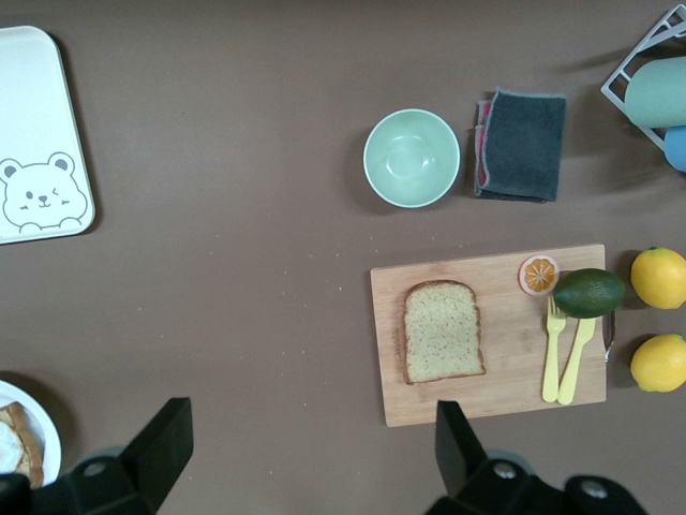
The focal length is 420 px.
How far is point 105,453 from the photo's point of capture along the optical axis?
2.051 feet

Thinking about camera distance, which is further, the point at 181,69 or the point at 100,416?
the point at 100,416

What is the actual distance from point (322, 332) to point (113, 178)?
36.1cm

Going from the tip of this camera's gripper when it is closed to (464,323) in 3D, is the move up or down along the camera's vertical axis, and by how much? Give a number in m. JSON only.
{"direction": "down", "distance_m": 0.032}

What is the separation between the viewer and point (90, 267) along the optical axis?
0.586 m

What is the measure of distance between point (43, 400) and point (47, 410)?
1.6 centimetres

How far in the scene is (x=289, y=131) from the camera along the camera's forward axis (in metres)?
0.561

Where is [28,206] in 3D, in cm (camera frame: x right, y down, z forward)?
(-44.0, -7.3, 57.0)

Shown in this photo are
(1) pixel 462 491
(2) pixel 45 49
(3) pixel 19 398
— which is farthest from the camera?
(3) pixel 19 398

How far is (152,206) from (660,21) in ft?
2.367

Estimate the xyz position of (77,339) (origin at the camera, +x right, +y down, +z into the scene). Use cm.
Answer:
(-39.3, 11.8, 60.3)

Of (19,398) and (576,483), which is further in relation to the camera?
(19,398)

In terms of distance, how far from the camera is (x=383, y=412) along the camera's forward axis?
0.623 meters

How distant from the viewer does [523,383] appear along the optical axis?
23.86 inches

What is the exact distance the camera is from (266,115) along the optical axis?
1.828 ft

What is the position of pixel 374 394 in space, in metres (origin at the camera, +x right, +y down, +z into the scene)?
(0.043, 0.201, 0.619)

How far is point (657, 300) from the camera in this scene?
56.0cm

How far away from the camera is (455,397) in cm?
60.8

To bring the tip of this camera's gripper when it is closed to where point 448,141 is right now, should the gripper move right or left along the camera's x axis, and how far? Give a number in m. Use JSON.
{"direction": "right", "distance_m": 0.139}

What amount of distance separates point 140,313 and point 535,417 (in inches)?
23.92

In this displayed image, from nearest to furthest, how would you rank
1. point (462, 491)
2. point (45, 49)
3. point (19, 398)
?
point (462, 491), point (45, 49), point (19, 398)

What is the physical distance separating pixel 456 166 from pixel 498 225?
0.404 ft

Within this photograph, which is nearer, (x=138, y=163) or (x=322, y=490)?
(x=138, y=163)

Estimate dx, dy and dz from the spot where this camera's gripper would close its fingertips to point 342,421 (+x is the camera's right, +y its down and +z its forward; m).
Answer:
(0.006, 0.184, 0.461)

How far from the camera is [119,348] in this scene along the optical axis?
60.5 centimetres

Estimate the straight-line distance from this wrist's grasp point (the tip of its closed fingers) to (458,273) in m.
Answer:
0.450

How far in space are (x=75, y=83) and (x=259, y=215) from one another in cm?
29.9
